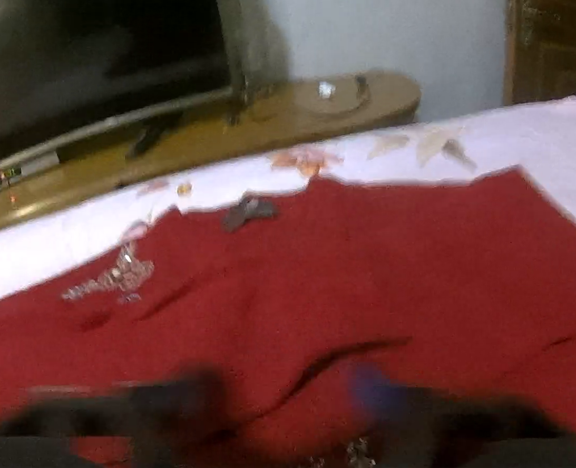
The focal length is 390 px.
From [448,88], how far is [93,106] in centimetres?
102.2

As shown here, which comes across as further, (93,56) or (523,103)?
(523,103)

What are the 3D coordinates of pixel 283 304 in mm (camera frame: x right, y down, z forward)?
(-2, 36, 200)

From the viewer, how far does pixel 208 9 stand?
2.110 ft

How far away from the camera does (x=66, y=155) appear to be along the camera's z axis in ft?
2.368

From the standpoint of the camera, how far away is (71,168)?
695 mm

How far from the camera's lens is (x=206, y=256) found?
252mm

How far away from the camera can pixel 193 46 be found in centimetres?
67.5

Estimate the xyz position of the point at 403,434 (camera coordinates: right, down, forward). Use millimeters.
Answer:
(26, 44, 76)

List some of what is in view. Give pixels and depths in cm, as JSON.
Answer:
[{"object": "red garment", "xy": [333, 276], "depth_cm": 21.6}, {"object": "wooden TV stand", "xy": [307, 113], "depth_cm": 76.2}, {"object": "dark television", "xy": [17, 39], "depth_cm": 54.1}]

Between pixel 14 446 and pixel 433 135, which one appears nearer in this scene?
pixel 14 446

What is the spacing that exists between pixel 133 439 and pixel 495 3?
56.03 inches

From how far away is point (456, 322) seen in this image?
0.181 m

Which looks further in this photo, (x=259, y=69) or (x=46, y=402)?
(x=259, y=69)

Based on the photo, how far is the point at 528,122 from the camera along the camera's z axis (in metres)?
0.435

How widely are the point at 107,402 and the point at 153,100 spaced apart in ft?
2.388

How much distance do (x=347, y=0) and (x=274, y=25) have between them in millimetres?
215

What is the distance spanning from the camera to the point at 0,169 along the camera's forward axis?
658 mm
